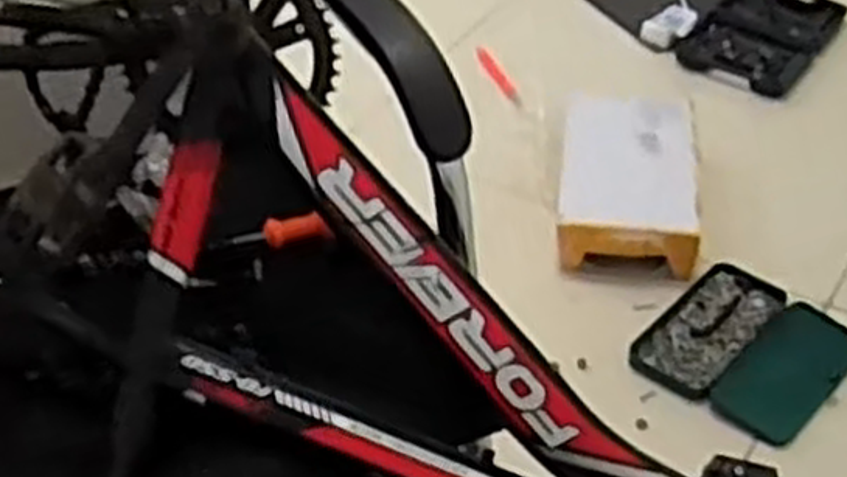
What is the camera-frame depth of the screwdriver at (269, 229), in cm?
100.8
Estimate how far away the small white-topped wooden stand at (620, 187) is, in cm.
178.4
